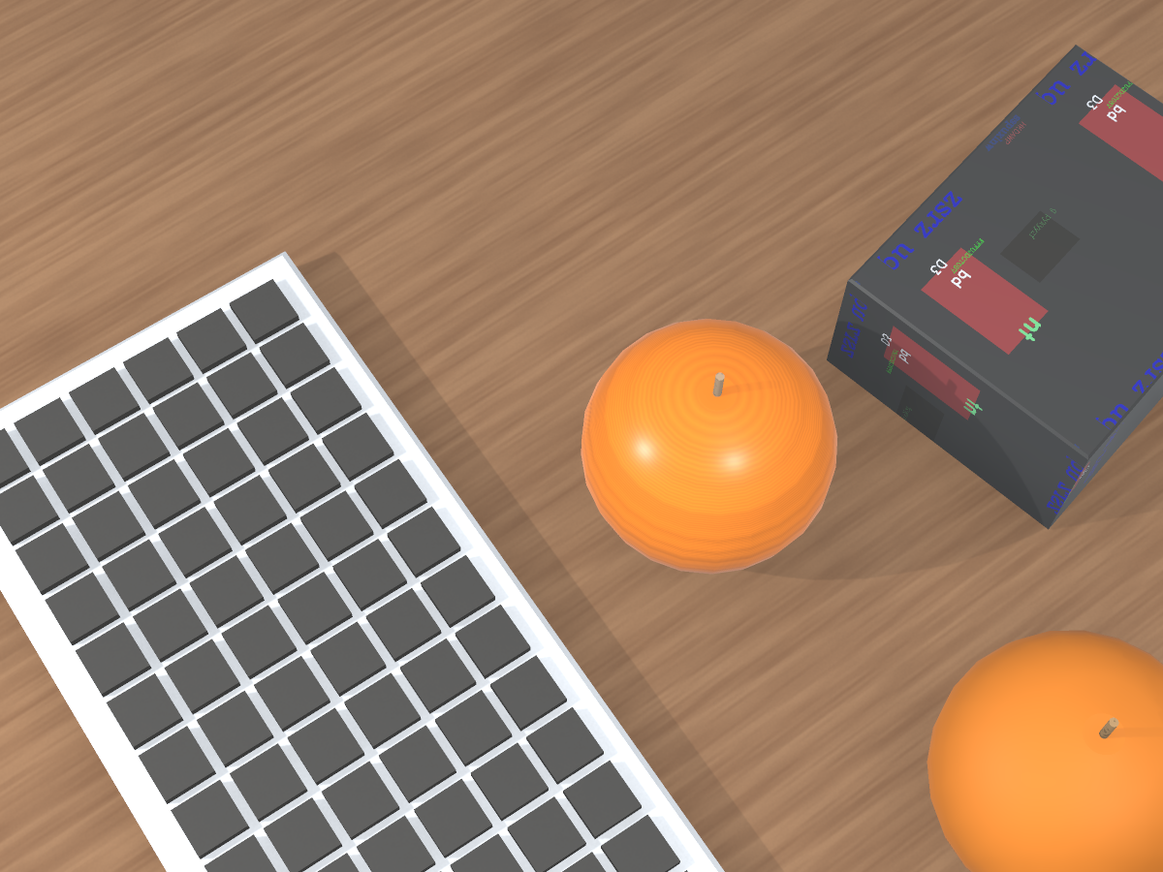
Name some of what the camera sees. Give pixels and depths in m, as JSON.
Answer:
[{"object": "box", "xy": [1026, 293], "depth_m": 0.597}]

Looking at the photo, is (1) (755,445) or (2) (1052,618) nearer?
(1) (755,445)

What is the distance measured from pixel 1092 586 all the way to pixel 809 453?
4.36 inches

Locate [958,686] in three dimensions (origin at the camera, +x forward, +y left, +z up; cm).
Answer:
(55.2, -10.4, -6.9)

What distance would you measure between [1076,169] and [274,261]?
0.254 m

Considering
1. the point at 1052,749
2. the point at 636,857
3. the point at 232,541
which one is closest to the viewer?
the point at 1052,749

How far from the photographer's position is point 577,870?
55.7cm

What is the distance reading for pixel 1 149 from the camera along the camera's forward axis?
0.677 m

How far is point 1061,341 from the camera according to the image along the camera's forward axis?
0.590 meters

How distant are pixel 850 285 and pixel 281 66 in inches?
8.78

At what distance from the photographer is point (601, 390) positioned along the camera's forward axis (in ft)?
1.911

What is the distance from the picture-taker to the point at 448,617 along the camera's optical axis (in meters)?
0.589

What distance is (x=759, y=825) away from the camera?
581 mm

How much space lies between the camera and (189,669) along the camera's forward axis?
0.581 metres

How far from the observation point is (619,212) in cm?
66.9

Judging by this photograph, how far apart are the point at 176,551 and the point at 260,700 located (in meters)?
0.053

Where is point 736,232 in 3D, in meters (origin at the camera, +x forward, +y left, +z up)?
(0.667, -0.052, 0.068)
